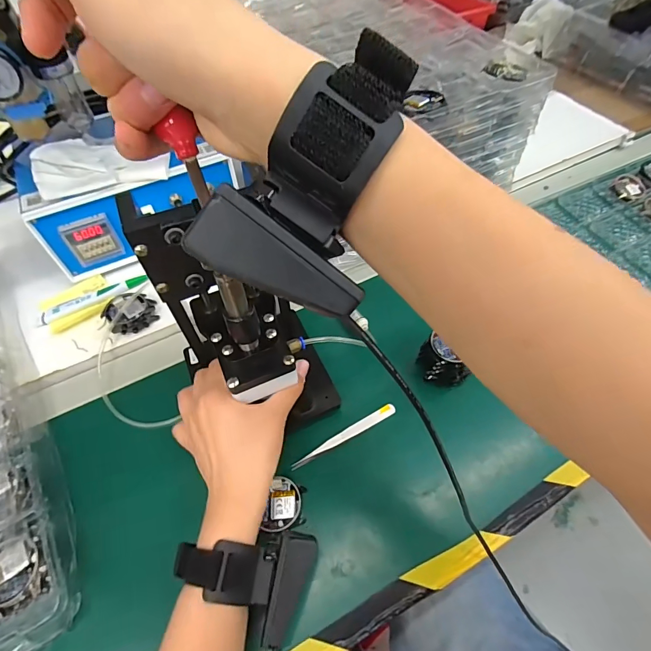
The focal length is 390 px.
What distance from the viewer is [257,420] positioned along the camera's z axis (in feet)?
1.00

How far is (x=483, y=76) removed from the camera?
0.44 m

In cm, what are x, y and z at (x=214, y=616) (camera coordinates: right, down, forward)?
(-7.0, 18.2, 24.7)

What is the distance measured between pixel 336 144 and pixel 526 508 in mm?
344

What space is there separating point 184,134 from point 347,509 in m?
0.31

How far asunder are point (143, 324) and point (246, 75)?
37.2cm

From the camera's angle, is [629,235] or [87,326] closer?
[87,326]

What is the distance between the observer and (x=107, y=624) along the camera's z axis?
1.058ft

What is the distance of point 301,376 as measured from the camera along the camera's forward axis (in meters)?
0.34

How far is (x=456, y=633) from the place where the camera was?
17.23 inches

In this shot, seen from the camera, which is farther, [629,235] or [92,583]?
[629,235]

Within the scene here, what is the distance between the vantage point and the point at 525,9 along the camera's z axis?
2.902 feet

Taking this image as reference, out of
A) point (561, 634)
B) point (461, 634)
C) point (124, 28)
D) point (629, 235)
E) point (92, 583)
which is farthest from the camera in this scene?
point (561, 634)

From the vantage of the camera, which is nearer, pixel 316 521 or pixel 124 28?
pixel 124 28

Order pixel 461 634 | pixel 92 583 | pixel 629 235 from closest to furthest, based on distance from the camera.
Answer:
pixel 92 583, pixel 461 634, pixel 629 235

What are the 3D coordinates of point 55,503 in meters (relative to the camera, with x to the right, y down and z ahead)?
(-0.233, 0.154, 0.339)

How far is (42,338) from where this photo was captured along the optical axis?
0.45m

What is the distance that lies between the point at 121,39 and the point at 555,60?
104.6 cm

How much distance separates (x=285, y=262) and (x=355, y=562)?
279 mm

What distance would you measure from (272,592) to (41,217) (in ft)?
1.40

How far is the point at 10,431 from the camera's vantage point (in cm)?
36.2

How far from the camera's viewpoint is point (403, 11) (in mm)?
554

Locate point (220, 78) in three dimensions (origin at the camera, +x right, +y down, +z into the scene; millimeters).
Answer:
(-35, -81, 130)
